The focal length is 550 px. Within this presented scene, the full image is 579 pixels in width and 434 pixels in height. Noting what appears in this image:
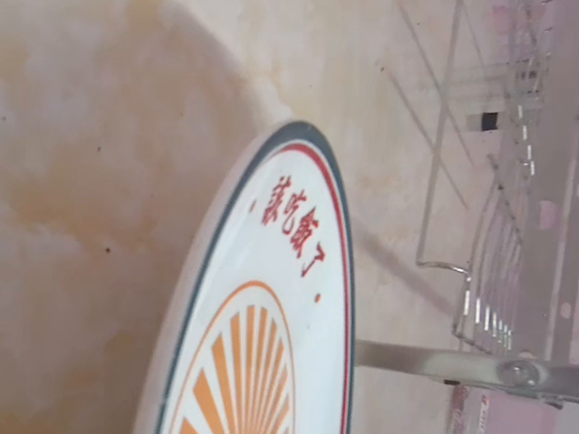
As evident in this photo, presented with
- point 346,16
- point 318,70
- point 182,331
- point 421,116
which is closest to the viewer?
point 182,331

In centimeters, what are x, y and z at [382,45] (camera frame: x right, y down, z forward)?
(4.3, -8.4, 34.0)

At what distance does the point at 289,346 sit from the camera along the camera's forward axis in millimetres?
197

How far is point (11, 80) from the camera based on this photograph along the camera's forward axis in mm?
113

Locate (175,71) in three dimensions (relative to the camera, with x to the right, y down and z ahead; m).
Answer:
(-0.035, -0.041, 0.170)

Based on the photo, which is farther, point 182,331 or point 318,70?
point 318,70

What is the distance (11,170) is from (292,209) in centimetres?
8.5

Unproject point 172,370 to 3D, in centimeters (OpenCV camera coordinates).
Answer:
(-1.8, 2.2, 8.2)

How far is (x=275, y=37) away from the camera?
228 millimetres

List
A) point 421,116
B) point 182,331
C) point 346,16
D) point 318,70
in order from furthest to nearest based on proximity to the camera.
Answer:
point 421,116 → point 346,16 → point 318,70 → point 182,331

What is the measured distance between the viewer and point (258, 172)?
13.7cm

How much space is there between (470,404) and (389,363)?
13.89 inches

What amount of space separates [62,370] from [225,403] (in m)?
0.044

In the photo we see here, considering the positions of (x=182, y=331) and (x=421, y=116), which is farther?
(x=421, y=116)

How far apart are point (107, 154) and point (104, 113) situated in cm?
1.0

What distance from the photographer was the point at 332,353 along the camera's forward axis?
22.4 cm

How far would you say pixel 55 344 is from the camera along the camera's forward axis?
12.6 cm

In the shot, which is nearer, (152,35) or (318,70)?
(152,35)

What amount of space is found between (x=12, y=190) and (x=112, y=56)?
4.7cm

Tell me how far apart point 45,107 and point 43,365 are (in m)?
0.058

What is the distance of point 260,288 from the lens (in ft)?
0.536

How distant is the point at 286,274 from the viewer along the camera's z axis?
0.183 meters

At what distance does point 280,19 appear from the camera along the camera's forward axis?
231 millimetres
